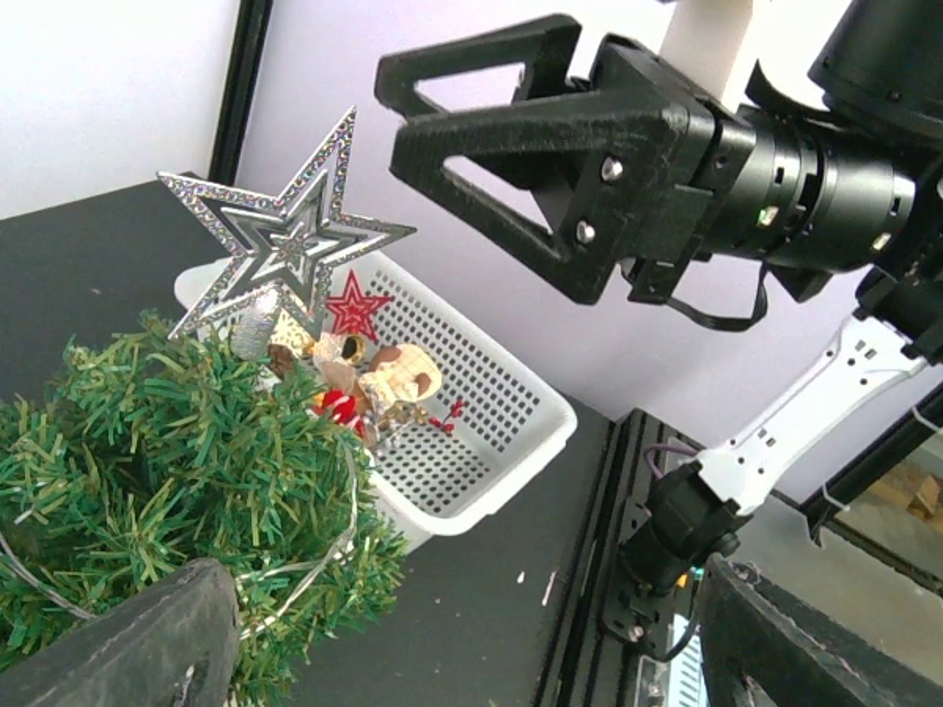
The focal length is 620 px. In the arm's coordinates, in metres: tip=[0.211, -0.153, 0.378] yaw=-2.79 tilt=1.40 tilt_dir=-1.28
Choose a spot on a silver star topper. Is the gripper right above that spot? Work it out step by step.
Silver star topper: pixel (288, 239)
Going straight down, the gripper lands: below the picture
Error right in the picture ≈ -0.058 m
Error up in the picture ≈ 0.124 m
Picture right, in the arm's axes = (cos(yaw), sin(yaw)) = (cos(-2.79), sin(-2.79)) = (-0.939, -0.344)
Picture up, in the arm's axes = (-sin(yaw), cos(yaw)) = (0.344, -0.939)
Move = error right × picture right + error up × picture up = -0.058 × (-0.939, -0.344) + 0.124 × (0.344, -0.939) = (0.097, -0.096) m
Goal = tip + move = (0.211, -0.153) + (0.097, -0.096) = (0.308, -0.249) m
Distance to move = √(0.097² + (-0.096)²) = 0.136 m
Lined up (within 0.02 m)? 0.136 ≥ 0.02, so no
